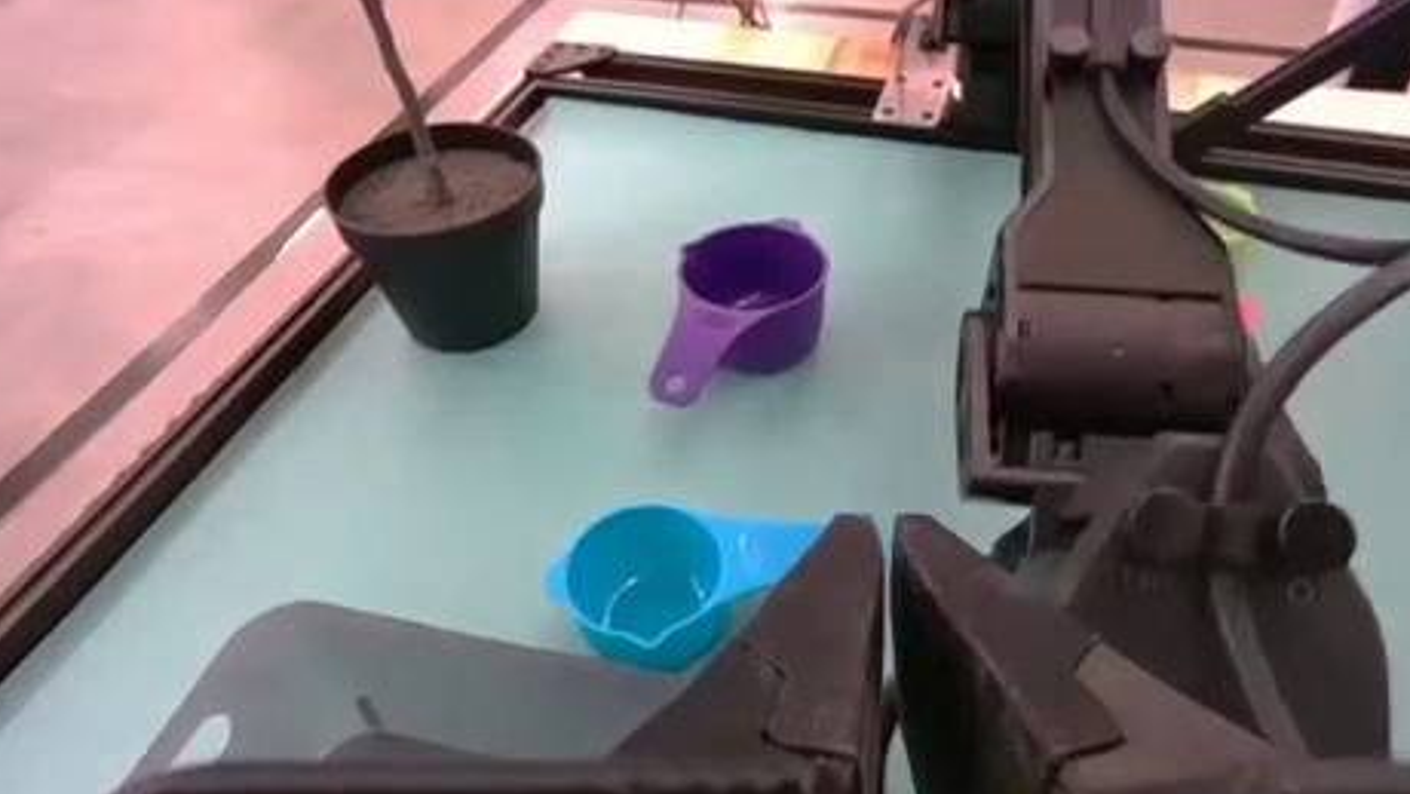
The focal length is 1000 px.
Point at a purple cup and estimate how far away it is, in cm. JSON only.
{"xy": [746, 323], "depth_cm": 53.2}
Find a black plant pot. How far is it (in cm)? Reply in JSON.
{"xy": [449, 252], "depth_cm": 53.0}
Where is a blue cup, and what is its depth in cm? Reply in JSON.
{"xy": [657, 562], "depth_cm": 45.6}
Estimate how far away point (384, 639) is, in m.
0.372
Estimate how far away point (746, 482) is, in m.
0.515
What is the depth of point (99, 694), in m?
0.428
